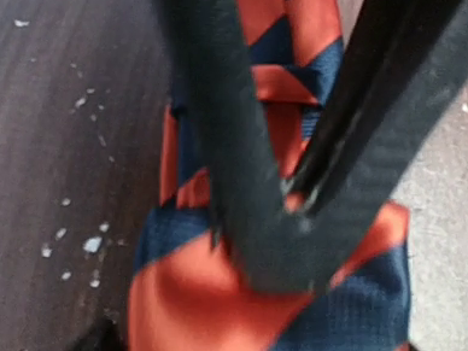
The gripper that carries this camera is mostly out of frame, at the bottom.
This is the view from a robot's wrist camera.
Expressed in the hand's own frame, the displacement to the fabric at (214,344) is 0.5 cm left, 3.0 cm up and 2.2 cm back.
